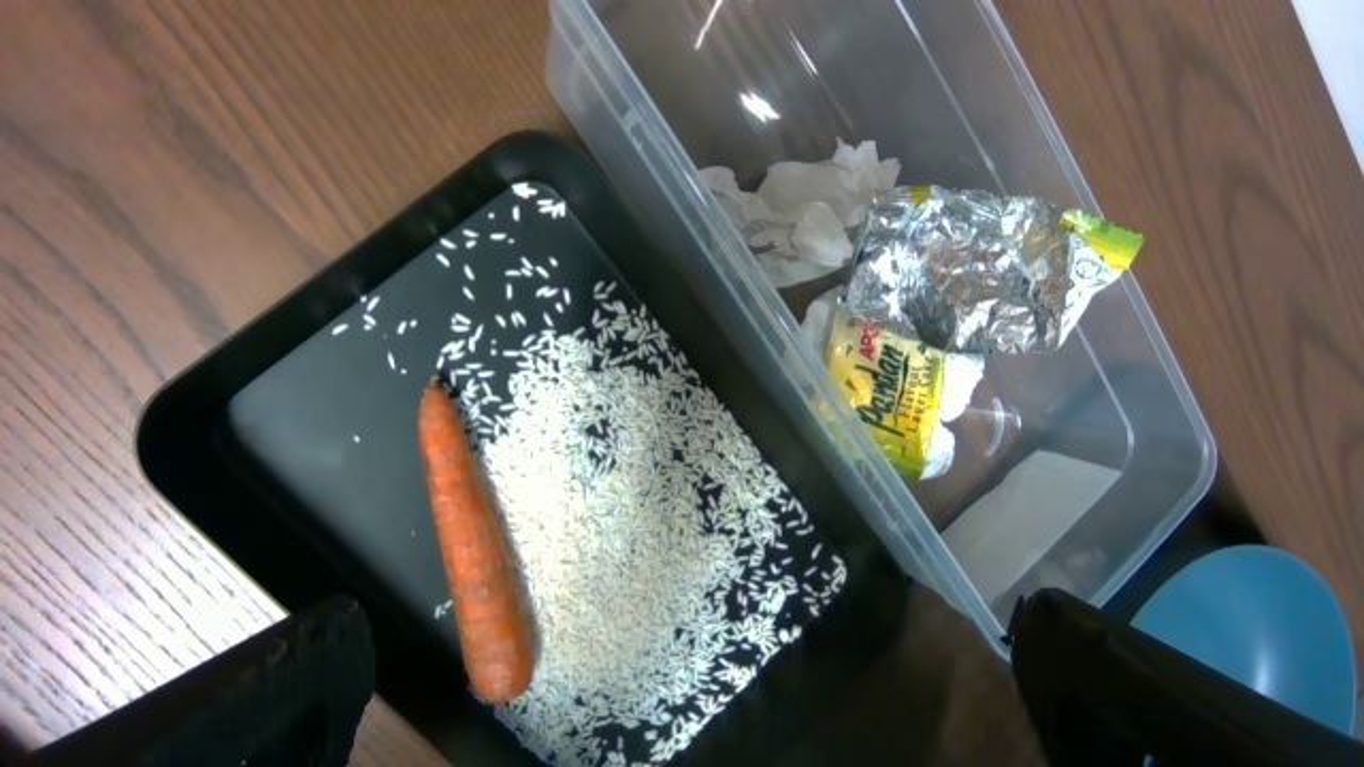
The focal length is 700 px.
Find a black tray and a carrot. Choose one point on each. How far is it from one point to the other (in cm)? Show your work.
Black tray: pixel (310, 563), depth: about 27.3 cm
Carrot: pixel (476, 552), depth: about 27.2 cm
Gap in the image plane: about 6.7 cm
Depth gap = 27.3 - 27.2 = 0.1 cm
Straight-line distance = sqrt(gap in the image plane^2 + depth gap^2) = sqrt(6.7^2 + 0.1^2) = 6.7 cm
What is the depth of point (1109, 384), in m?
0.306
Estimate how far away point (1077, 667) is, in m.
0.081
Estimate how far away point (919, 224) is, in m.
0.276
